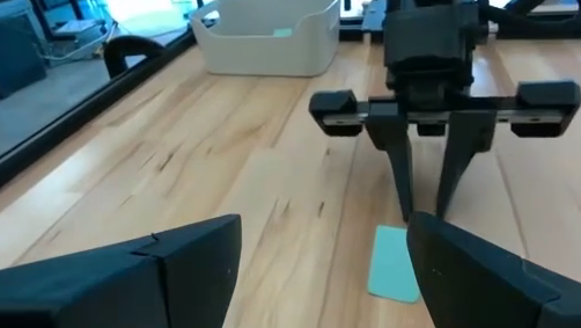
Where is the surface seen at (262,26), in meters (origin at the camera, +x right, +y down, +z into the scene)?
(-0.045, -0.220, 0.598)

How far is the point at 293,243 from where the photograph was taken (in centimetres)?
26.4

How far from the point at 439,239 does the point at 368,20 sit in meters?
0.588

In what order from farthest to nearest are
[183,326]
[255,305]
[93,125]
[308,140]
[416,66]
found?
[93,125]
[308,140]
[416,66]
[255,305]
[183,326]

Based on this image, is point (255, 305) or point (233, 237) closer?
point (233, 237)

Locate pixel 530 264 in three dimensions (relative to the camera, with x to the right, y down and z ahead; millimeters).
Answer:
(47, 20, 73)

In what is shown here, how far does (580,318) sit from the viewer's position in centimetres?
5.0

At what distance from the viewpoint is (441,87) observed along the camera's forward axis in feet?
0.870

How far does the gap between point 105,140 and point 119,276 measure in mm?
403

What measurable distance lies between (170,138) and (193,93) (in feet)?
0.374

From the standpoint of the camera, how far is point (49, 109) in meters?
2.443

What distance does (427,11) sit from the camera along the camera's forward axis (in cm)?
23.2

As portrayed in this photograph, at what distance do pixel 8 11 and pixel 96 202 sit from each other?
3.233 m

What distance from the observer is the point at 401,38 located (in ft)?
0.784

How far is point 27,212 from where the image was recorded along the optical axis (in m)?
0.321

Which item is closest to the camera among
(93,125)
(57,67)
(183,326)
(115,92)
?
(183,326)

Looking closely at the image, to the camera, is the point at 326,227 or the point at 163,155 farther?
the point at 163,155

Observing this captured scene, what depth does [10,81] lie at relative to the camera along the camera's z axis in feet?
8.809

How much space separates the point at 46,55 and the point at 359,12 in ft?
10.796

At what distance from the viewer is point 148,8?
403.5cm

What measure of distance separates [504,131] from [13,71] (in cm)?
329.1

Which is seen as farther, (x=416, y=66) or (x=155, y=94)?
(x=155, y=94)

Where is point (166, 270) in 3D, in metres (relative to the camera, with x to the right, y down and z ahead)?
(-0.021, 0.018, 0.064)
